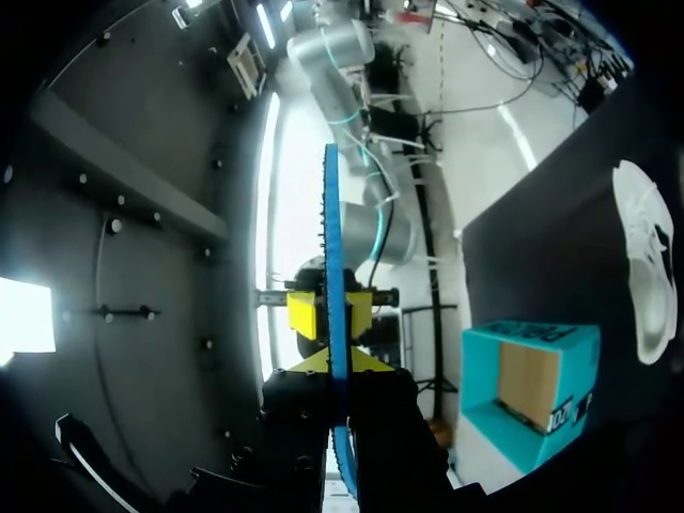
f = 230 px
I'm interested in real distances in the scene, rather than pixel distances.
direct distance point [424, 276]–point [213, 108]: 14.3 feet
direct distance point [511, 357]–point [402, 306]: 8.4 feet
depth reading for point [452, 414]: 7.4 feet
